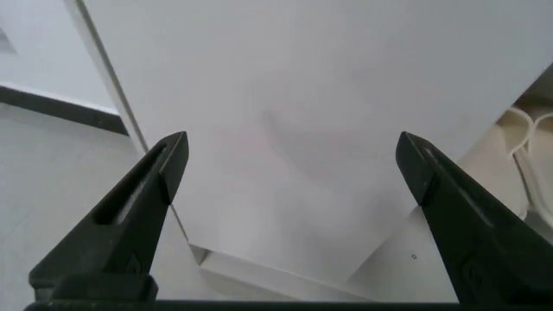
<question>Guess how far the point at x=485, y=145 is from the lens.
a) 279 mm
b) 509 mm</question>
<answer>a) 279 mm</answer>
